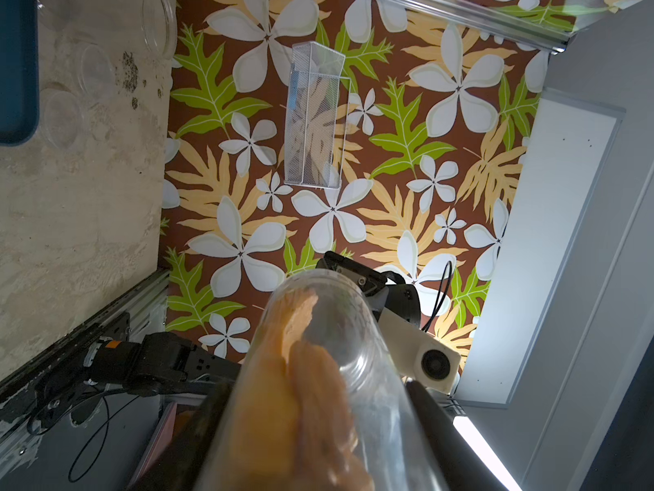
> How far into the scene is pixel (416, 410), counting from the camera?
approx. 7 centimetres
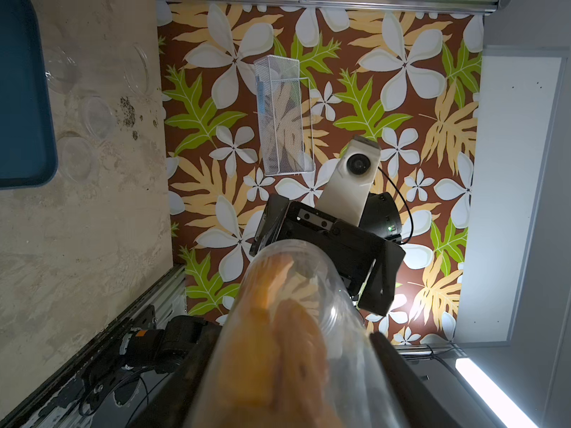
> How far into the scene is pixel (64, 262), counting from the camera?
approx. 36 centimetres
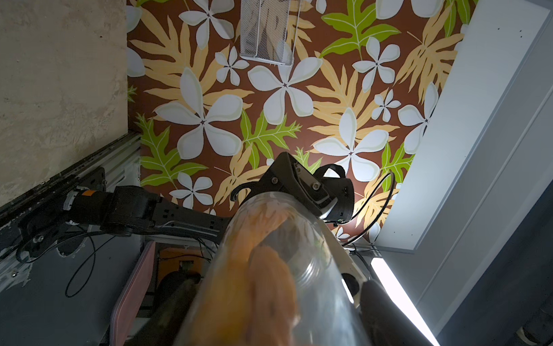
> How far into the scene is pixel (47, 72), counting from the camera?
approx. 35 centimetres
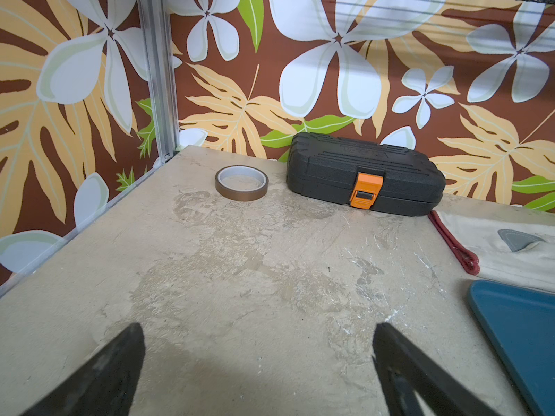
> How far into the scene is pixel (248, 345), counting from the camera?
approx. 20 centimetres
